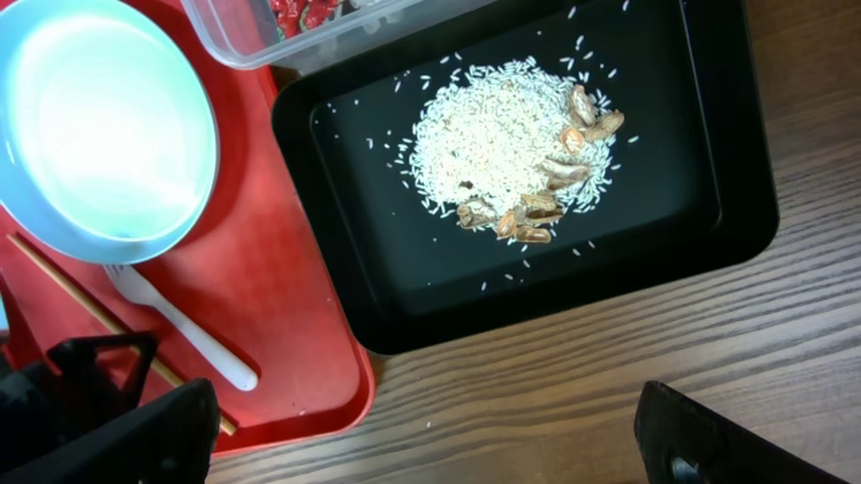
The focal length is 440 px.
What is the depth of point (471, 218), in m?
0.303
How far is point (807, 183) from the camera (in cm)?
27.8
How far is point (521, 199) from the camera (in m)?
0.294
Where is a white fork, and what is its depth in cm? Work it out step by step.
Location: (139, 291)
Opposite edges: (109, 265), (251, 388)
Span in the image = √((251 - 109)² + (388 - 265)²) = 188 px
Physical span ≈ 14.6 cm
Depth = focal length × physical span / span in the image = 440 × 14.6 / 188 = 34.2 cm
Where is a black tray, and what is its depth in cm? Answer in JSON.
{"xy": [682, 221], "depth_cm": 29.0}
